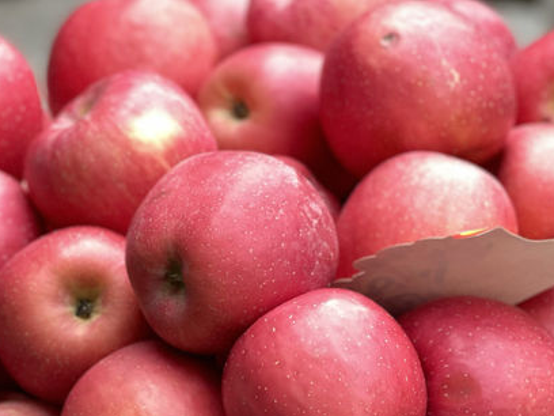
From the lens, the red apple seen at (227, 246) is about 719mm away.
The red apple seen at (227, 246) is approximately 78mm in width.
